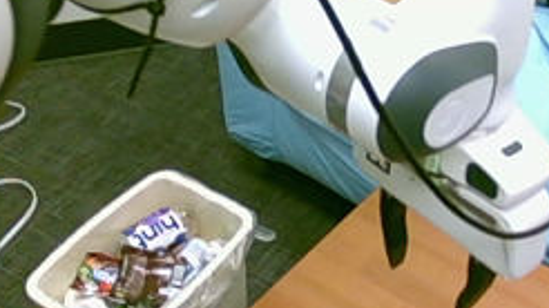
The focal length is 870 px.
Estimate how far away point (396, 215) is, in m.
0.818
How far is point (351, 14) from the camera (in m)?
0.589
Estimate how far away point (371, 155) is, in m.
0.795
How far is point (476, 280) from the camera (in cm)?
76.2
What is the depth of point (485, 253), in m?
0.724
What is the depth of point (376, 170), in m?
0.800
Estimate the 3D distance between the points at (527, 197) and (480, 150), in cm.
5.4
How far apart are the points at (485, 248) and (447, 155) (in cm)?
9.5
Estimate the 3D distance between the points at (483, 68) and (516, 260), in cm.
17.9
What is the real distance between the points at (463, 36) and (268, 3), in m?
0.212
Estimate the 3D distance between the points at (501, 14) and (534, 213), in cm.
16.3
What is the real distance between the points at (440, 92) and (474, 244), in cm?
20.4
